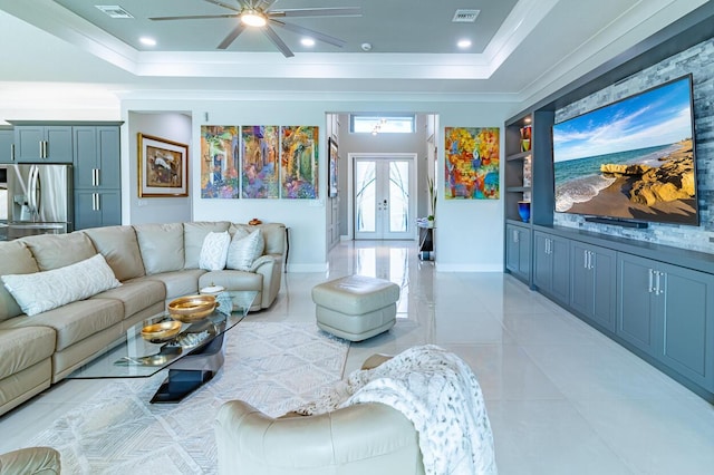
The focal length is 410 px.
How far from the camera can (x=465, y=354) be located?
335cm

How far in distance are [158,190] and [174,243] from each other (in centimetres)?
344

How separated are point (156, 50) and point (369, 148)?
6.61 meters

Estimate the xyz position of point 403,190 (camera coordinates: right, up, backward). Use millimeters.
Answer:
(1319, 1351, -11734)

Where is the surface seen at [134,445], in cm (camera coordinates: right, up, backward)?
(-114, -106, -210)

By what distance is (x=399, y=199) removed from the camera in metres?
11.8

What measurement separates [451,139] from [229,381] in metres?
5.38

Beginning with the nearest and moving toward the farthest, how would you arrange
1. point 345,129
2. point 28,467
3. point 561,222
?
point 28,467
point 561,222
point 345,129

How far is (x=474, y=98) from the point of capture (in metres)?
6.77

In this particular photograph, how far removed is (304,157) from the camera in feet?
22.6

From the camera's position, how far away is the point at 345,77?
228 inches

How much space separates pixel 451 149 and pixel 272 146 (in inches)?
117

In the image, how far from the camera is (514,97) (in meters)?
6.75

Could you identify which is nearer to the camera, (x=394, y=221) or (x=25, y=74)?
(x=25, y=74)

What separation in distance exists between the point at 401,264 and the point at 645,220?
4517 millimetres

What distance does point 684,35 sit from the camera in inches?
115

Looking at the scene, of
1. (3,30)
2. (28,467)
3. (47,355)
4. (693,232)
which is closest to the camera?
(28,467)

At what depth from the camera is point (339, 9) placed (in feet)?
10.9

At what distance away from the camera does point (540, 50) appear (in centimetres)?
467

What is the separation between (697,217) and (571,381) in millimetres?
1517

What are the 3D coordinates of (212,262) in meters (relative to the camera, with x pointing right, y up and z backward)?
(-1.61, -0.28, -4.60)

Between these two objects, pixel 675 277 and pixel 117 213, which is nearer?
pixel 675 277

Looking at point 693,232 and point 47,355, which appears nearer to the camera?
point 47,355
